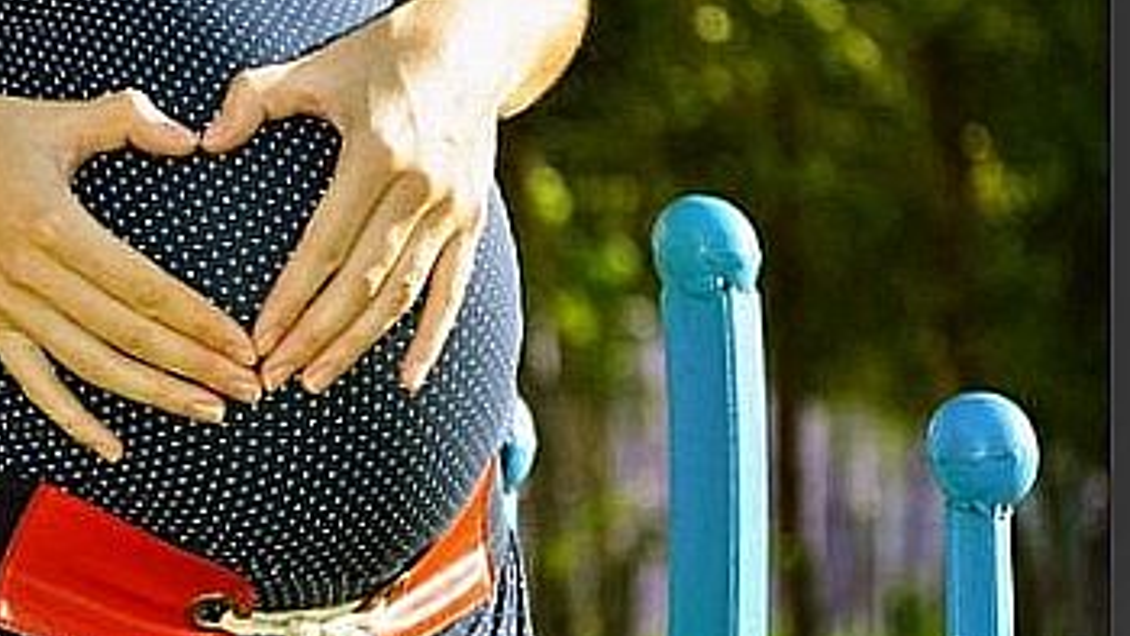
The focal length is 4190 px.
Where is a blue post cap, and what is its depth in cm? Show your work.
Pixel: (983, 450)
Edges: (954, 398), (1012, 505)
Size in pixels = √((1012 - 954)² + (505 - 398)²) = 122 px
True size ≈ 5.8 cm
Distance from the camera = focal length × true size / size in pixels = 4190 × 5.8 / 122 = 199.2 cm
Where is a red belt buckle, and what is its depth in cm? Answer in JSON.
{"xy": [172, 589], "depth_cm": 174.0}
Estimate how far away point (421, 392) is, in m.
1.758
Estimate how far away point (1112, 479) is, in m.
2.060
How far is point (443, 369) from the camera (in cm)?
176.7
